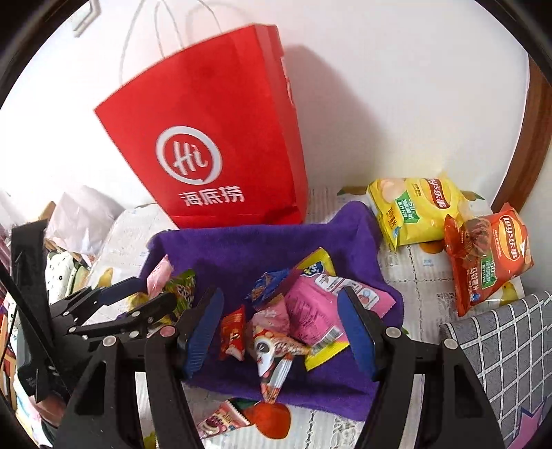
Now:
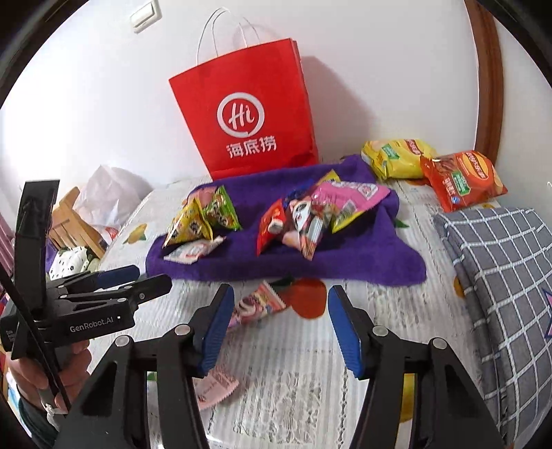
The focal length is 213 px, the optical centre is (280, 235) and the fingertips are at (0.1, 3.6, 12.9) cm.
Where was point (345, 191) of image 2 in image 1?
[330, 307]
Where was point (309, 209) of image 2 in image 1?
[273, 353]
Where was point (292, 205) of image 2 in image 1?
[255, 328]
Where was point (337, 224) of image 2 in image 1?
[314, 358]
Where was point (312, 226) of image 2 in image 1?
[277, 372]
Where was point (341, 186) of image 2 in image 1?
[327, 289]
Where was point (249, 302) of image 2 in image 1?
[212, 423]
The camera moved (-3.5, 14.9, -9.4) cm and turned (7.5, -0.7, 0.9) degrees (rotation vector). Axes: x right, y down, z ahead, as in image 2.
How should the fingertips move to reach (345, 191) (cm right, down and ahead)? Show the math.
In image 1: (330, 307)
Lens distortion: small
Without the rotation = (330, 307) rotated by (-7.5, 0.7, -0.9) degrees = (337, 339)
Shift in y = 339 - 191 = 148 px
Pixels from centre = 339 - 235 = 104 px
Depth = (focal length * move down - pixels from centre * move ahead) / shift = (213 * 14.9 - 104 * (-9.4)) / 148 = (3173.7 - (-977.6)) / 148 = 4151.3 / 148 = 28.0 cm
Right of the camera ≈ 9.0 cm
Down from the camera ≈ -6.0 cm
Offset = (right, down, depth) - fingertips = (9.0, -6.0, 28.0) - (0.1, 3.6, 12.9) = (8.9, -9.6, 15.1) cm
Is that point where the fingertips would close? no
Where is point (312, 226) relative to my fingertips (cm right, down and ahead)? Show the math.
In image 1: (277, 372)
Lens distortion: too large to triangulate
Depth ≈ 23.5 cm
Right of the camera = (x - centre x) * depth / focal length = (312 - 280) * 23.5 / 213 = 3.5 cm
Down from the camera = (y - centre y) * depth / focal length = (226 - 235) * 23.5 / 213 = -1.0 cm
Offset = (right, down, depth) - fingertips = (3.5, -1.0, 23.5) - (0.1, 3.6, 12.9) = (3.4, -4.6, 10.6) cm
Is that point where the fingertips would close? no
